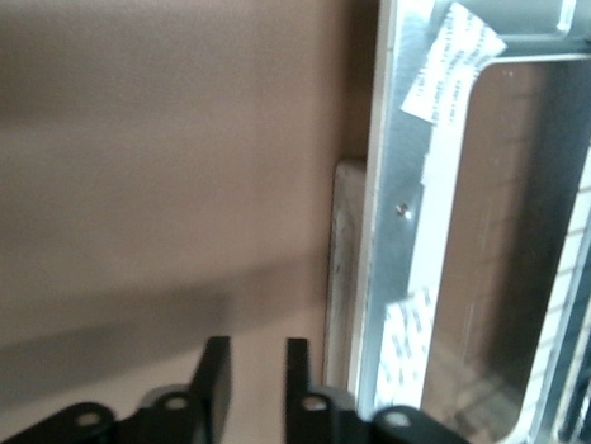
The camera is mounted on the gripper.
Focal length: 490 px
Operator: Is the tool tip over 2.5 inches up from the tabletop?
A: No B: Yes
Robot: A
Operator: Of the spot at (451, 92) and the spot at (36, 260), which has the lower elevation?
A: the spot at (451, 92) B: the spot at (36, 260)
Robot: B
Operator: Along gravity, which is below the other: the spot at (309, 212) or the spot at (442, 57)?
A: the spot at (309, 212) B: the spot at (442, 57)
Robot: A
